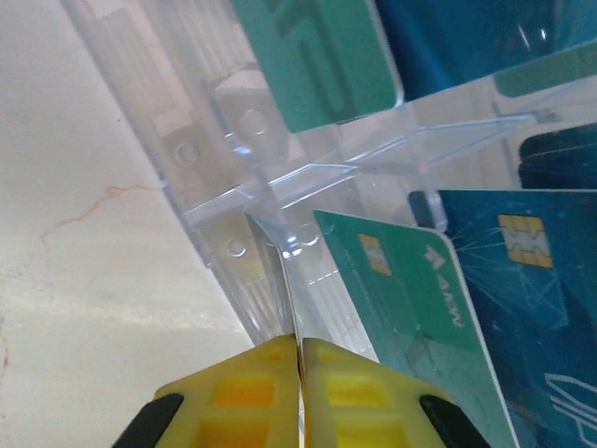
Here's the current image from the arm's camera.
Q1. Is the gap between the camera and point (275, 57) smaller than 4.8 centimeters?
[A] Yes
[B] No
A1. B

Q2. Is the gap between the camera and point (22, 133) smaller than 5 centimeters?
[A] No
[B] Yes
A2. A

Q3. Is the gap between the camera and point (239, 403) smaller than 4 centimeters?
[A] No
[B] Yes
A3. A

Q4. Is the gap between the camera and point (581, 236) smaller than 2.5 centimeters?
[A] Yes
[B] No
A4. B

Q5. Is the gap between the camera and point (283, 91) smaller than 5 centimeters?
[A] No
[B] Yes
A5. A

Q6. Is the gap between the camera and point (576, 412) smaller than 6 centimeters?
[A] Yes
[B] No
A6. B

